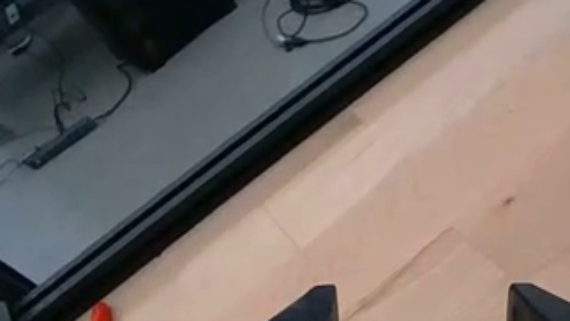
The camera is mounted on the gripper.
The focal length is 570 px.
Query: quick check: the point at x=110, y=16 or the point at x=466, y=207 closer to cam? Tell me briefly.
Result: Closer: the point at x=466, y=207
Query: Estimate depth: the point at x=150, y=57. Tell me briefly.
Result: Approximately 233 centimeters.
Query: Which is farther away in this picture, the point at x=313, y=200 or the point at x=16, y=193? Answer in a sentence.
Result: The point at x=16, y=193 is farther.
